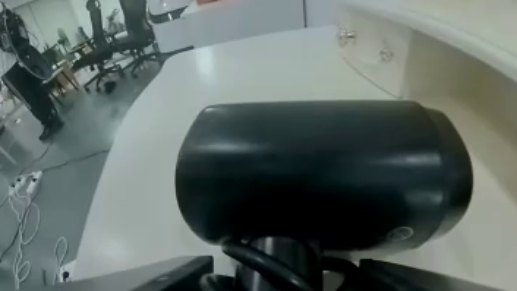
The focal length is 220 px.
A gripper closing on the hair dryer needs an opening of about 2 inches.
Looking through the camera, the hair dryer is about 3 inches away.
